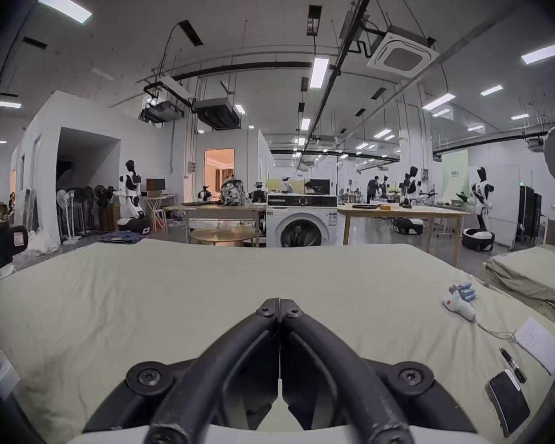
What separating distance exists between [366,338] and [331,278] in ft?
1.055

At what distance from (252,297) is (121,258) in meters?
0.691

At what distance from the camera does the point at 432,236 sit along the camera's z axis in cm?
346.2

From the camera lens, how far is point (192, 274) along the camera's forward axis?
0.662 m

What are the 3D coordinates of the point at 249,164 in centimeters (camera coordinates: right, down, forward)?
(-97.1, -198.4, 631.5)

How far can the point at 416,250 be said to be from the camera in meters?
0.909

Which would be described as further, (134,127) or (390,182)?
(390,182)

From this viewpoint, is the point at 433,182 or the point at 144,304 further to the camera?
the point at 433,182

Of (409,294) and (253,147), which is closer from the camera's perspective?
(409,294)

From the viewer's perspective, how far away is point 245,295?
55.0 cm

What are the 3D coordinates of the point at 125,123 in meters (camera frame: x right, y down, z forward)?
(-4.158, -2.648, 3.551)

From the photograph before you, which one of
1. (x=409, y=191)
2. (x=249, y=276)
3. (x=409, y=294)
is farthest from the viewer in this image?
(x=409, y=191)

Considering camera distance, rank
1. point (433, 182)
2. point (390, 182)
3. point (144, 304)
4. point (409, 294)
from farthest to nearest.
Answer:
point (390, 182)
point (433, 182)
point (409, 294)
point (144, 304)

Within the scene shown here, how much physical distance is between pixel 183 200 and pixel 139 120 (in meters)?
2.990

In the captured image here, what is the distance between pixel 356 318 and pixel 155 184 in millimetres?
5904

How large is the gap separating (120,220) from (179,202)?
9.108ft

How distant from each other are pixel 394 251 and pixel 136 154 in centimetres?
610.3

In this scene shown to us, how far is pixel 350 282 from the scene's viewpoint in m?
0.623

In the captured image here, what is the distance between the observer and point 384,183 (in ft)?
19.328

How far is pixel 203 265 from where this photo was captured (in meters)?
0.757

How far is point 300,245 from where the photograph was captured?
165.7cm

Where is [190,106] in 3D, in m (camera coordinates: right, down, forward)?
(-2.823, -3.687, 4.916)

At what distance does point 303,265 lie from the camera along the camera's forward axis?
0.798 metres
